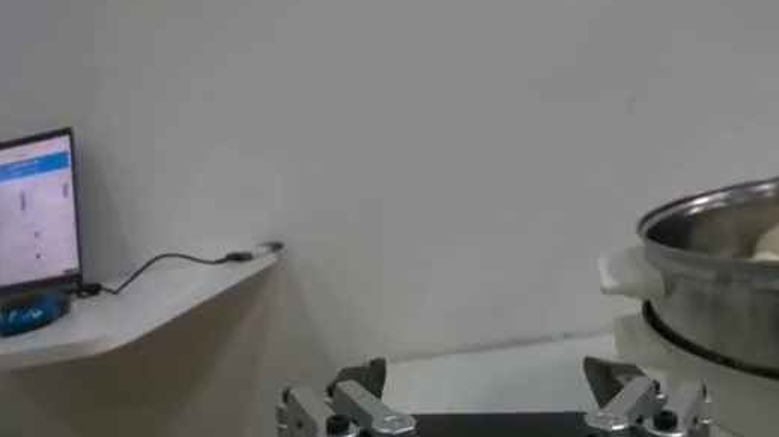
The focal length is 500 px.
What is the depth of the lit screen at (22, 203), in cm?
75.2
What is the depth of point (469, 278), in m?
0.740
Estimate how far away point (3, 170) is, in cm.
73.4
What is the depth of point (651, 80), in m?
0.646
